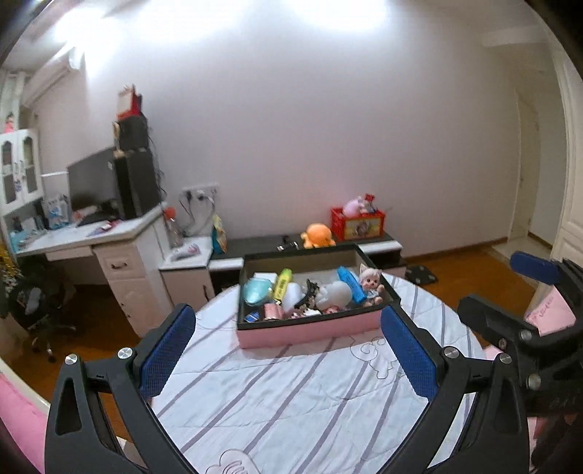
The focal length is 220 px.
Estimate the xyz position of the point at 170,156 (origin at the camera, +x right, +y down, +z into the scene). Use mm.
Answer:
(-742, -532, 1241)

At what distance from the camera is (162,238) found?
1215 mm

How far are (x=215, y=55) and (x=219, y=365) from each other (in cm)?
157.9

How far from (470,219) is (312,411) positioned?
246.7cm

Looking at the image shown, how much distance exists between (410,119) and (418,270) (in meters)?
1.23

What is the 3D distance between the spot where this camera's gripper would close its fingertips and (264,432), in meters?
0.22

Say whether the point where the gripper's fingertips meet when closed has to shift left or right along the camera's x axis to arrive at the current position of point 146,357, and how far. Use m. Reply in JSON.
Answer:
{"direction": "left", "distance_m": 0.052}

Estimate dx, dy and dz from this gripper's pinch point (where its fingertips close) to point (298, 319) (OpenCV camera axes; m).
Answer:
(0.020, 0.087, 0.196)

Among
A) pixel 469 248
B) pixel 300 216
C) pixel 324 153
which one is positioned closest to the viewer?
pixel 324 153

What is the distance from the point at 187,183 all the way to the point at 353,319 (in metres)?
1.33

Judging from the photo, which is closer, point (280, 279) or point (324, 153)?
point (280, 279)

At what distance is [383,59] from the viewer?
1116 mm

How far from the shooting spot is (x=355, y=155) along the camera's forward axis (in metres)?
1.39

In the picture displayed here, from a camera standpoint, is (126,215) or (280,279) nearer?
(280,279)

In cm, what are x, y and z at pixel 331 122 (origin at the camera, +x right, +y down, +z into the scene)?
(29.3, -75.4, 129.0)

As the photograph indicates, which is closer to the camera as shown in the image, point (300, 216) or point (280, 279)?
point (280, 279)

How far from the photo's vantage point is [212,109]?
116.8 centimetres

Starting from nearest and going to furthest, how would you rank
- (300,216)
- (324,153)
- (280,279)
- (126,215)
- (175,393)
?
(175,393) < (280,279) < (126,215) < (324,153) < (300,216)

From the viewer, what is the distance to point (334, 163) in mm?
1401

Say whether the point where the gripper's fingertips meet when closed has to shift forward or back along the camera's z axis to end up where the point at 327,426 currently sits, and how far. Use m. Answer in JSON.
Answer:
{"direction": "forward", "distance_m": 0.075}

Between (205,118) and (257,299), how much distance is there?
1240 mm

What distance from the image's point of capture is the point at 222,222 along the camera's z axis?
4.791ft

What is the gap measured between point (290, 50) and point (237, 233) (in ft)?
4.28

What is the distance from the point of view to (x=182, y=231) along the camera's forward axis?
4.667 ft

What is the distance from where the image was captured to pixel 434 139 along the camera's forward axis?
1.39 m

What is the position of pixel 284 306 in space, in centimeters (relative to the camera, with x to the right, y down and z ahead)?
(-0.3, 11.6, 38.1)

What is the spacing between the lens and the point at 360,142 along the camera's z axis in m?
1.36
